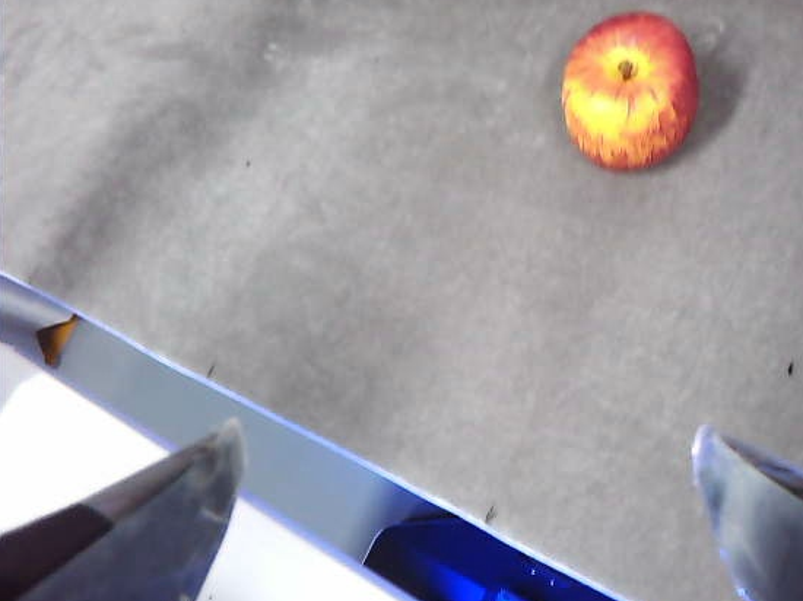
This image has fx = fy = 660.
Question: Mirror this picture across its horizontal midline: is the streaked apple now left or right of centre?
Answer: Right

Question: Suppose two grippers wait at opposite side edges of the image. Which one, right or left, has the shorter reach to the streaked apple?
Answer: Right

